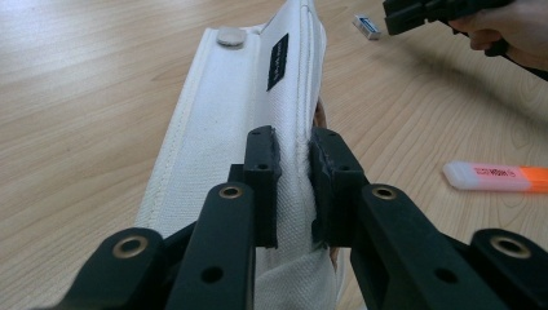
Given the point at [222, 115] and the point at [295, 153], the farther one from the lens is the point at [222, 115].
The actual distance between the point at [469, 17] and the point at [210, 162] is close to 12 in.
In the real scene, the point at [94, 111] and the point at [176, 109] are separated by 2 in, point to point.
Comparing how far the point at [210, 162] and the point at [469, 17] are from the camera, the farther is the point at [469, 17].
The distance from the camera to the point at [176, 109] comes out to 8 in.
The depth at the point at [94, 111] is 8 in.
The distance from the camera to the point at [472, 17] is 12 in.
A string stretched from the point at [222, 115] to the point at [295, 153] would measure 5 in.
